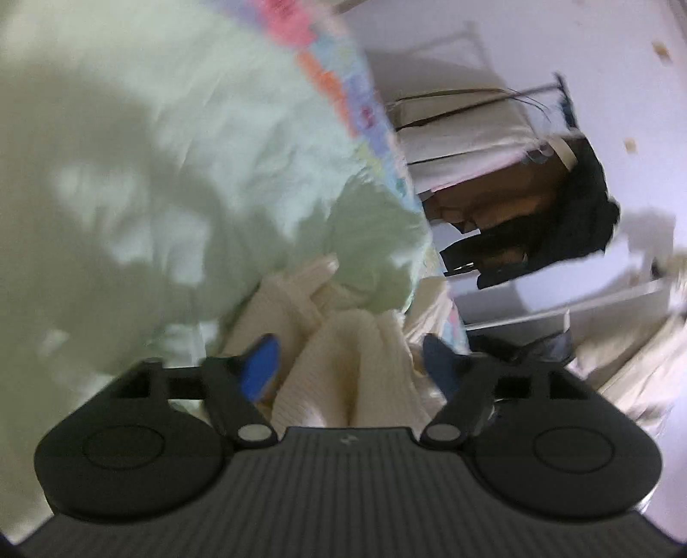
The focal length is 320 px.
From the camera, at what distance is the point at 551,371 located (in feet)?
0.261

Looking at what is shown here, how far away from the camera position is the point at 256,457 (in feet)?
0.176

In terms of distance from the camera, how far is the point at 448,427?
6.2 centimetres

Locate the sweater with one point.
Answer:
(352, 361)

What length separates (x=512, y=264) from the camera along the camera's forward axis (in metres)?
0.974

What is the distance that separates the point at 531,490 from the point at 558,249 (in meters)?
1.077

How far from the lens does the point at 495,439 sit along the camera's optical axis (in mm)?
54

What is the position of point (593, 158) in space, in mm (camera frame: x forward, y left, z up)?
(736, -763, 360)

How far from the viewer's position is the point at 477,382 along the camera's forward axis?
0.264ft

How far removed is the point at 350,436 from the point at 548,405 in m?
0.047

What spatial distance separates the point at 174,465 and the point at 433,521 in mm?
49

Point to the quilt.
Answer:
[172,150]

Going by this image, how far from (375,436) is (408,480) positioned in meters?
0.014

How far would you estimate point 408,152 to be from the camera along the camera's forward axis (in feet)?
3.259

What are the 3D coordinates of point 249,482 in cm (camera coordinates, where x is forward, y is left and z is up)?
(4.7, 1.8, -3.8)

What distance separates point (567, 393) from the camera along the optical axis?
0.071 metres
